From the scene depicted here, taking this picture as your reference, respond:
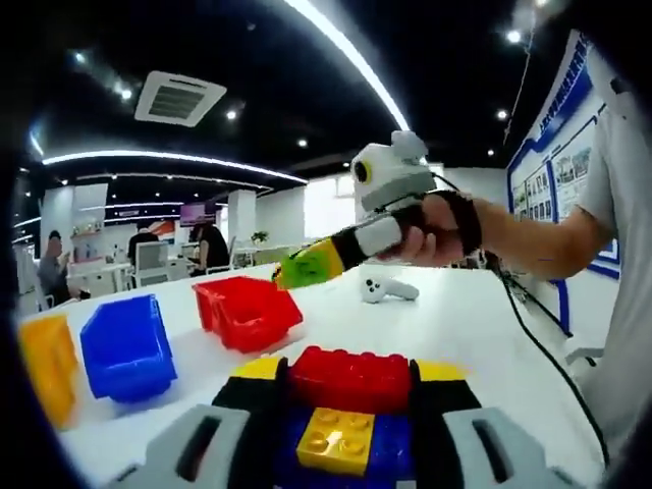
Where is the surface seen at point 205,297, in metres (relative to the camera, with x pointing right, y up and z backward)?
(-0.213, -0.056, -0.284)

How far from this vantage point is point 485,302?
1.316 feet

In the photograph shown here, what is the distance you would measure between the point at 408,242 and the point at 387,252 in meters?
0.02

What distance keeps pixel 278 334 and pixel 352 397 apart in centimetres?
23.3

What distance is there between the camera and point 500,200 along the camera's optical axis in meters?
3.73

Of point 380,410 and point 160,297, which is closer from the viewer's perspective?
point 380,410

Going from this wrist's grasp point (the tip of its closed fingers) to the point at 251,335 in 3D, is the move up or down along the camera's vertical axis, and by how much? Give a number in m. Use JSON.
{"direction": "down", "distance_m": 0.045}

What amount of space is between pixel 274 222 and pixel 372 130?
12.586ft

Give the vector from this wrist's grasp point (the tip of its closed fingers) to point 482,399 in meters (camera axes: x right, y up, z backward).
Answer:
(0.135, -0.079, -0.014)

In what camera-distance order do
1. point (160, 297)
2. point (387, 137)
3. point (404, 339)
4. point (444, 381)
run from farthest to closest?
point (387, 137) > point (160, 297) > point (404, 339) > point (444, 381)

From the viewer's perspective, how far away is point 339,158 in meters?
4.38

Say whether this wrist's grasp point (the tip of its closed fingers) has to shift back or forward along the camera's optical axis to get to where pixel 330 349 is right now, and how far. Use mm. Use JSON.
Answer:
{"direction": "forward", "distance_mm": 147}

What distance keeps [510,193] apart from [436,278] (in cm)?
459.6

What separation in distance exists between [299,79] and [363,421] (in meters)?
2.81

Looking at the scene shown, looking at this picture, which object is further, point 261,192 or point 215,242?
point 261,192

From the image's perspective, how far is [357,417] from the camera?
78 millimetres

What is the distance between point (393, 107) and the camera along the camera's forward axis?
7.078ft

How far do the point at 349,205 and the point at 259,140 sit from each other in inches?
108.52

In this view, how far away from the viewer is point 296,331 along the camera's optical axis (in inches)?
12.89

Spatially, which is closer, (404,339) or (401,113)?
(404,339)

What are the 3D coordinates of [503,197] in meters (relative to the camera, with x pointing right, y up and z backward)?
(3.662, 1.461, -3.675)

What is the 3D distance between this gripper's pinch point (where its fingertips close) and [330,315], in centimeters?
28.2

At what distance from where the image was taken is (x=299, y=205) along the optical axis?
5.68m

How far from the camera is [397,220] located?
0.529ft

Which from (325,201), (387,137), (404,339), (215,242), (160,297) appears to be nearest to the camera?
(404,339)

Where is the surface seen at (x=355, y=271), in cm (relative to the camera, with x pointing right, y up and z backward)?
(5.5, -3.9, -87.3)

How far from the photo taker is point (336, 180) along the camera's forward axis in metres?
5.32
